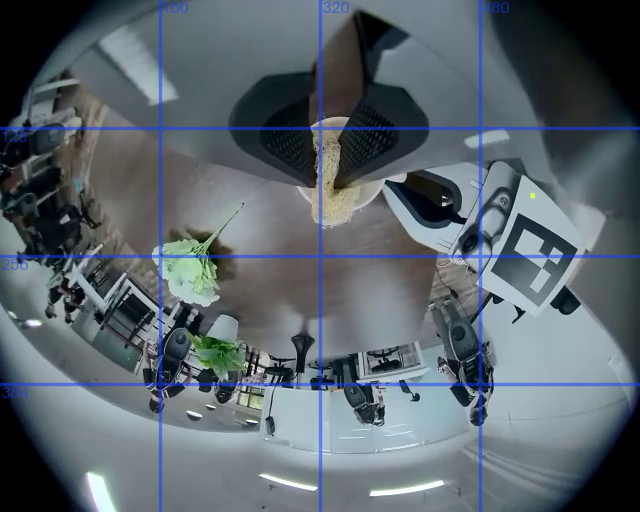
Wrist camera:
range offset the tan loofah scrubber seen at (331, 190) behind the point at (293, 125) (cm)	3.1
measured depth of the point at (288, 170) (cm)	7.6
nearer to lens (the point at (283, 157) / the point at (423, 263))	point at (283, 157)
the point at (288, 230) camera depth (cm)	25.7
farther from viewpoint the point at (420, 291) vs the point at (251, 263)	point at (420, 291)
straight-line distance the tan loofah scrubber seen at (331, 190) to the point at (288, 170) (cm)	3.5
